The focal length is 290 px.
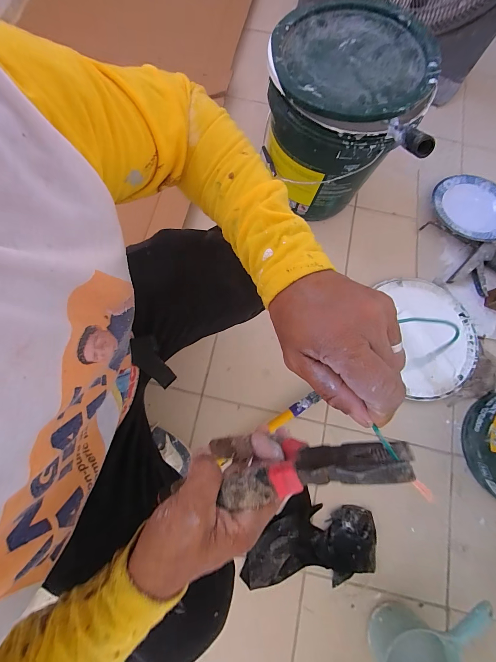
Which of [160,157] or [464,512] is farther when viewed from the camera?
[464,512]

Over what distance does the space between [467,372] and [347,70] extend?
0.736 meters

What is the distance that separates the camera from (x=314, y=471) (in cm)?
20.7

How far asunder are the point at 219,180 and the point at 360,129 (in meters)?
0.396

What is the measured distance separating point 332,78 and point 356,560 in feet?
3.177

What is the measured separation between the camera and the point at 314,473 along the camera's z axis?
0.207m

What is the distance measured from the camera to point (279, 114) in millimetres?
531

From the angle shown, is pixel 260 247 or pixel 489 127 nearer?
pixel 260 247

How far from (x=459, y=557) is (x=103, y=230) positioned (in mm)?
951

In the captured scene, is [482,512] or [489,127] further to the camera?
[489,127]

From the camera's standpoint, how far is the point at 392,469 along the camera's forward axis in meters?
0.184

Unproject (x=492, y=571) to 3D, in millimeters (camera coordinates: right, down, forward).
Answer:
(527, 516, 706)

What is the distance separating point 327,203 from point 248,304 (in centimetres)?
47.0

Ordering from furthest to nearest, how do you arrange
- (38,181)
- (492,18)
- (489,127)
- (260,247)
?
(489,127)
(492,18)
(260,247)
(38,181)

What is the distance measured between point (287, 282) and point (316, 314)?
4.2 centimetres

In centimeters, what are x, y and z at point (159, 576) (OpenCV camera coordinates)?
(-6.2, 16.3, 20.6)

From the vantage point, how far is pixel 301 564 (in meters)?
0.667

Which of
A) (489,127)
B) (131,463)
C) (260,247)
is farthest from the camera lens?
(489,127)

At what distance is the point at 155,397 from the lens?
719 millimetres

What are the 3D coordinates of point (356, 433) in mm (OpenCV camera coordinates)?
(256, 240, 731)

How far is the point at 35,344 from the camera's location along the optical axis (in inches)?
6.41

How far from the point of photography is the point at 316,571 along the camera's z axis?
0.682m

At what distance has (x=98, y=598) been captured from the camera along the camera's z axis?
9.01 inches
